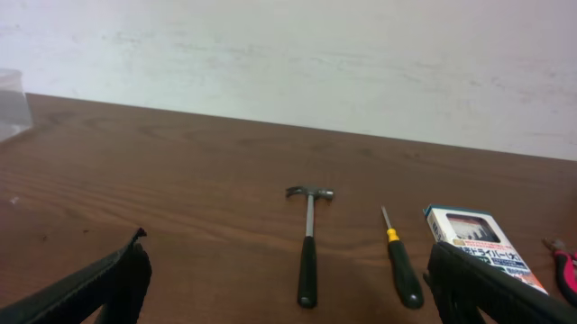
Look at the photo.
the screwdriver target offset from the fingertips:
right: 4.6 in / down: 6.1 in / forward: 5.3 in
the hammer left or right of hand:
right
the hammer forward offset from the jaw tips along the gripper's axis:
11.1 in
